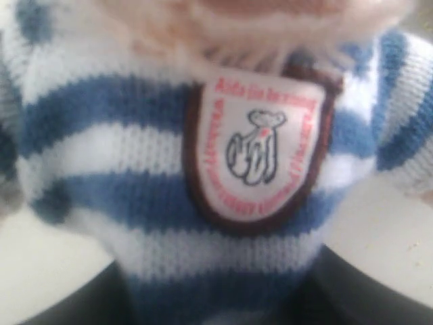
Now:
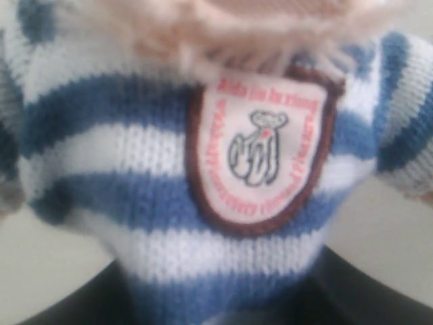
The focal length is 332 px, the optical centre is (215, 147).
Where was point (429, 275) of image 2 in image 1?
[383, 199]
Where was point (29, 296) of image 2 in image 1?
out of view
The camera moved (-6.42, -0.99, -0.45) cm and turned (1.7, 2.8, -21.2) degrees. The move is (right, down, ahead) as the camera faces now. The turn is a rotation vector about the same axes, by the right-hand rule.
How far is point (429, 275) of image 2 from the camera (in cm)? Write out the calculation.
Match in image 1: (383, 199)
Lens distortion: small
Without the rotation = (383, 199) rotated by (-1.7, -2.8, 21.2) degrees = (333, 261)
Shift in x = 333 - 429 = -96 px
Pixels from centre = 333 - 215 = 118 px
Depth = (focal length * move right - pixels from centre * move ahead) / shift = (332 * (-6.42) - 118 * (-0.45)) / (-96) = (-2131.44 - (-53.1)) / (-96) = -2078.34 / (-96) = 21.6 cm
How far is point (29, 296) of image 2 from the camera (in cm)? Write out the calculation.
Match in image 1: out of view, so can't triangulate
Depth ~ 23.2 cm
